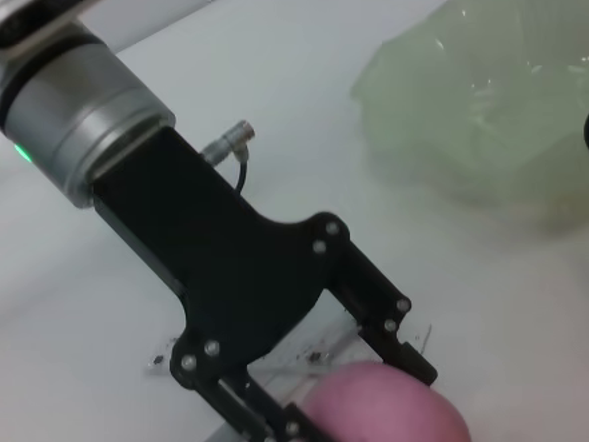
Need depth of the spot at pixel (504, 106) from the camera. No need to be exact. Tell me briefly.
Depth: 21 inches.

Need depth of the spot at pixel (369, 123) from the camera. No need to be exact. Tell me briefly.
Depth: 19 inches.

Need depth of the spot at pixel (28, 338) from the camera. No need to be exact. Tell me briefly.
Depth: 20 inches.

